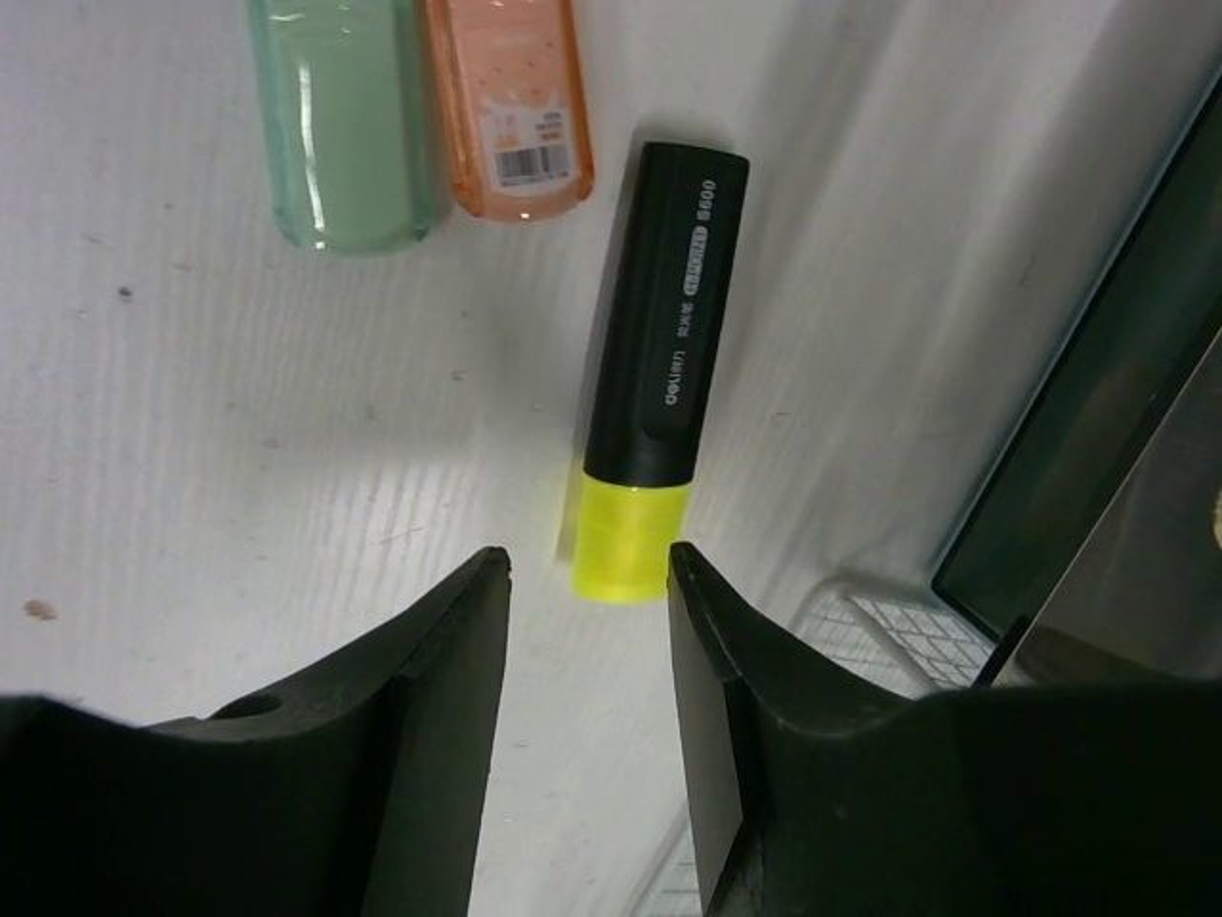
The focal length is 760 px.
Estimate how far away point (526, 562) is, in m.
0.191
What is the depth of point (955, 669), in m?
0.223
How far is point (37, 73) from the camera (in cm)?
11.8
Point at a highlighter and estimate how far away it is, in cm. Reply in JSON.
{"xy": [659, 323], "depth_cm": 16.0}
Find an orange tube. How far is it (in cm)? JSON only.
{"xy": [506, 107], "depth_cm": 13.2}
